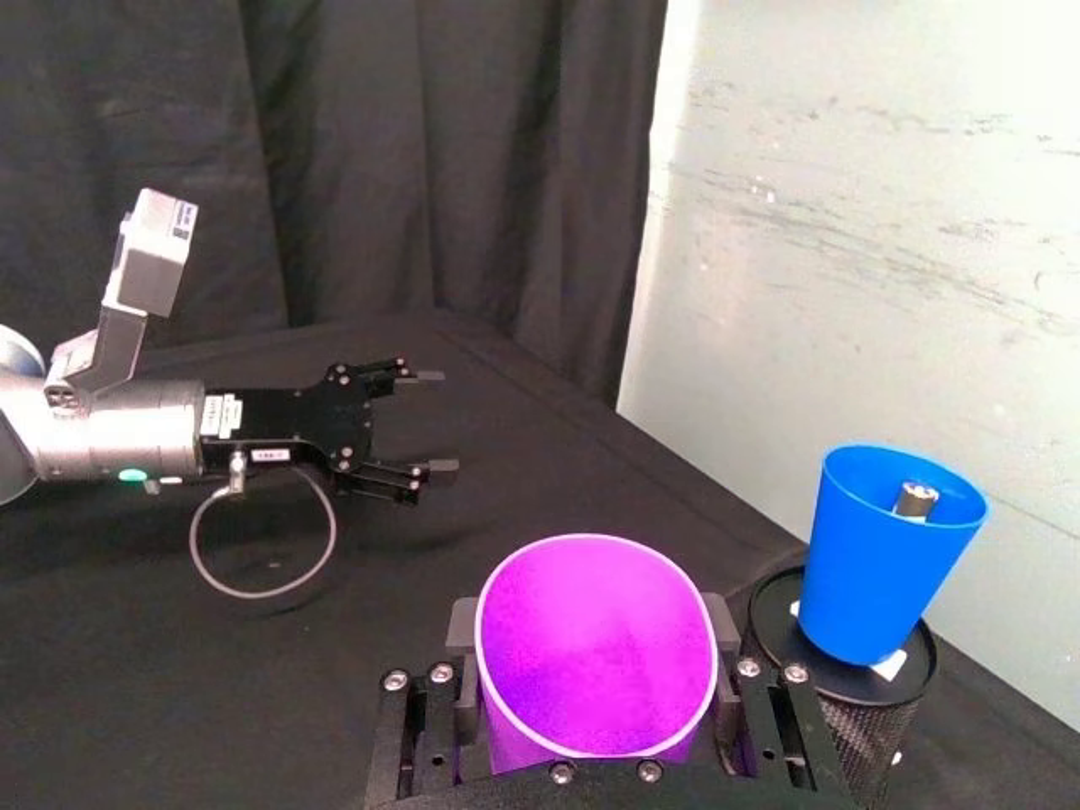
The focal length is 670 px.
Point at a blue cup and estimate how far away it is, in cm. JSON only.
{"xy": [880, 564], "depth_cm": 25.8}
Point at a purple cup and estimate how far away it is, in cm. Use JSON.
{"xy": [598, 658], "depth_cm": 17.0}
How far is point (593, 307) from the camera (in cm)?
99.0
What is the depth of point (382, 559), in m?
0.474
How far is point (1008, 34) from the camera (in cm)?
57.3
